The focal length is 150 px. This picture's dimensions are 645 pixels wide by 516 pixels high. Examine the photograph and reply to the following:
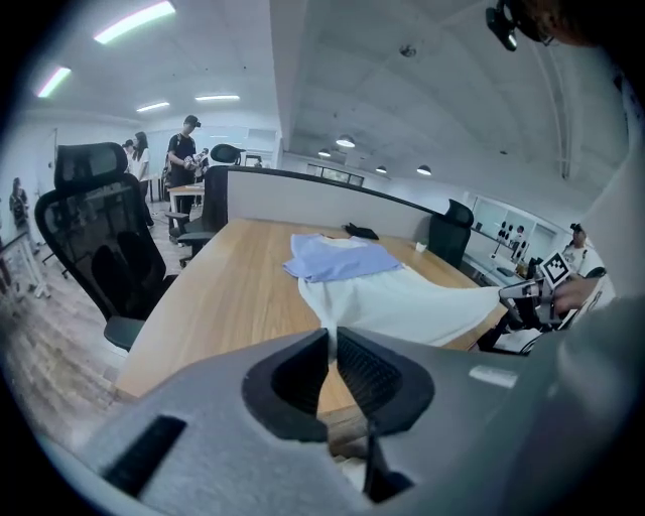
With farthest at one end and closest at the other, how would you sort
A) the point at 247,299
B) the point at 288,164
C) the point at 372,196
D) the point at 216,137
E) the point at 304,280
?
the point at 288,164
the point at 216,137
the point at 372,196
the point at 304,280
the point at 247,299

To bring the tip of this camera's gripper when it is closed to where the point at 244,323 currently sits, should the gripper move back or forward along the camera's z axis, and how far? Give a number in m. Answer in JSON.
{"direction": "forward", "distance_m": 0.131}

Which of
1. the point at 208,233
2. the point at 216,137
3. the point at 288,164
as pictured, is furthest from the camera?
the point at 288,164

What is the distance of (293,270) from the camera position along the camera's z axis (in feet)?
1.366

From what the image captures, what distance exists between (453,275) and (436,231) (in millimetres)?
490

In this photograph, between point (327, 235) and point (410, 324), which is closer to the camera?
point (410, 324)

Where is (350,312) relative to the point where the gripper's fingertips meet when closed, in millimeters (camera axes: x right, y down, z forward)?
(39, 71, 207)

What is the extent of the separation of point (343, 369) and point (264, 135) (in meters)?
5.558

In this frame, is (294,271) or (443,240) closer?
(294,271)

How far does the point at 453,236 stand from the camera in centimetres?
102.9

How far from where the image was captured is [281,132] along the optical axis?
130.37 inches

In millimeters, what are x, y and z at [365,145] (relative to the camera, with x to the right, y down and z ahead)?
(1531, -4571, 5433)

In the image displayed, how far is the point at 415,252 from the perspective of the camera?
83.3 centimetres

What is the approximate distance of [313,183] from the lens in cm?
74.4

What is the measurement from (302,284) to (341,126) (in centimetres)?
605.2

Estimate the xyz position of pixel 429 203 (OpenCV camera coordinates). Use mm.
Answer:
(3931, -2043, 5113)

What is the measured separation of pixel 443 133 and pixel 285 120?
170.54 inches

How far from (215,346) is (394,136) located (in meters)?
6.335

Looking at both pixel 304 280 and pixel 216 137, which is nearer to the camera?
pixel 304 280

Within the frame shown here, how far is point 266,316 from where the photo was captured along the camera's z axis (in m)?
0.267

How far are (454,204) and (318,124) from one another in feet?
18.341

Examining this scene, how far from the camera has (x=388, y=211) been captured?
3.065 ft

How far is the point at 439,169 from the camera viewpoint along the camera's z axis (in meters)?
4.333

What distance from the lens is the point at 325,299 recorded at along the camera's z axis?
1.122 ft

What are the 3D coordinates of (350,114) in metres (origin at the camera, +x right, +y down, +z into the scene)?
(0.651, -4.225, 3.558)

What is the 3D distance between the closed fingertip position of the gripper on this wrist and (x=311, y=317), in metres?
0.198

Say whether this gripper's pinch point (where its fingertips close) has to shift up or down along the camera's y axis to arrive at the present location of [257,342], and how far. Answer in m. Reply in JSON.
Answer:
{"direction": "down", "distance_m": 0.089}
